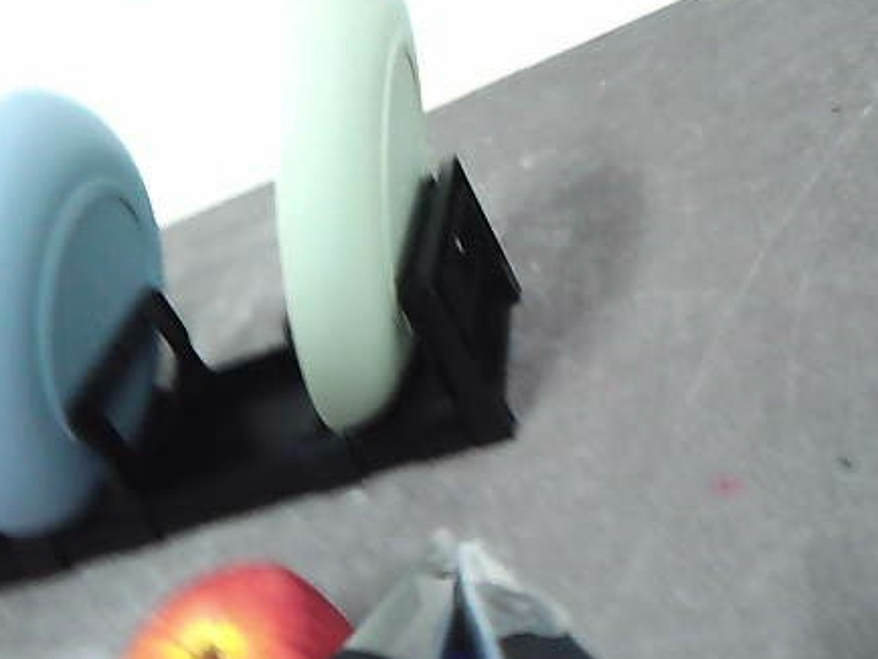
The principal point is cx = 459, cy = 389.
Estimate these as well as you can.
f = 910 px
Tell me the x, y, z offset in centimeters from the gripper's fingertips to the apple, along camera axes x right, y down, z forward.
(-6.4, 4.6, 12.1)

